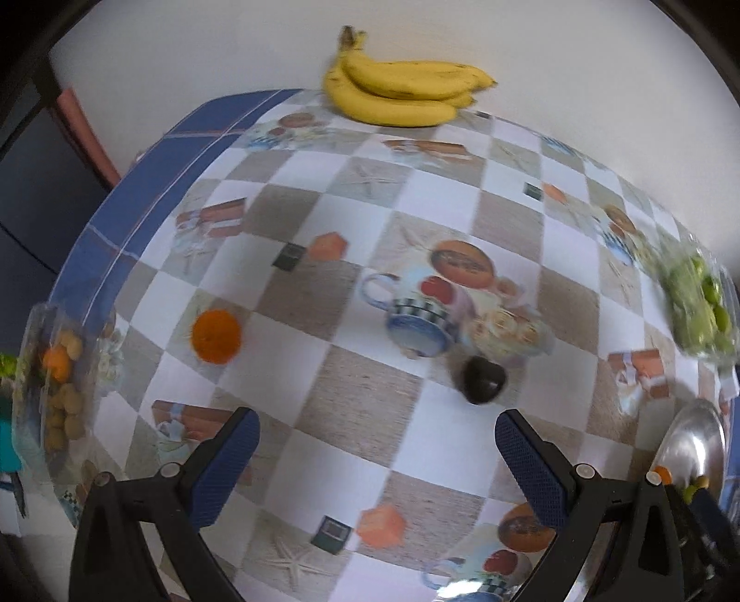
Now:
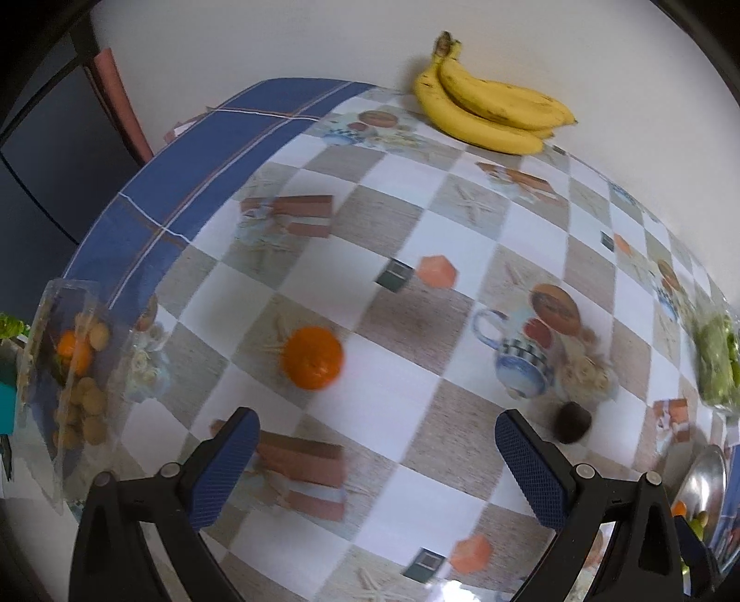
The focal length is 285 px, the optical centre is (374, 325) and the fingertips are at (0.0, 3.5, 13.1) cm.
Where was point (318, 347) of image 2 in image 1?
[218, 327]
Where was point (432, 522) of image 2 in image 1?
[332, 488]
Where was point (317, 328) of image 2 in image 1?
[220, 312]
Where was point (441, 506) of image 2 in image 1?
[340, 472]
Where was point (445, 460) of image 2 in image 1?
[337, 424]
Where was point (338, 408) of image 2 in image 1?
[241, 379]
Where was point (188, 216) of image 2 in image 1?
[138, 236]
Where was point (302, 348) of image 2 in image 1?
[205, 330]
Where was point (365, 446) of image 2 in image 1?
[264, 412]
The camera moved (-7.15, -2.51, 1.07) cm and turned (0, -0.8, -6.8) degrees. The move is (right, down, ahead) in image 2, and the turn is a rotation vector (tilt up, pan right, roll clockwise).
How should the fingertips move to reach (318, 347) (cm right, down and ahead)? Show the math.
Same point in image 1: (218, 327)
Lens distortion: too large to triangulate
Estimated depth ≈ 15.5 cm
Right of the camera = (x - centre x) × depth / focal length = (318 - 374) × 15.5 / 285 = -3.0 cm
Down from the camera = (y - centre y) × depth / focal length = (347 - 325) × 15.5 / 285 = 1.2 cm
From the fingertips = (right, down, depth) - fingertips = (-3.0, 1.2, 15.5) - (0.0, 3.5, 13.1) = (-3.0, -2.3, 2.4) cm
Between the fingers? no
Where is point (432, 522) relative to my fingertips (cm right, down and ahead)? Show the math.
Same point in image 1: (332, 488)
Lens distortion: too large to triangulate
Estimated depth ≈ 14.3 cm
Right of the camera ≈ 3.6 cm
Down from the camera ≈ 12.2 cm
From the fingertips = (right, down, depth) - fingertips = (3.6, 12.2, 14.3) - (0.0, 3.5, 13.1) = (3.6, 8.7, 1.2) cm
Between the fingers? no
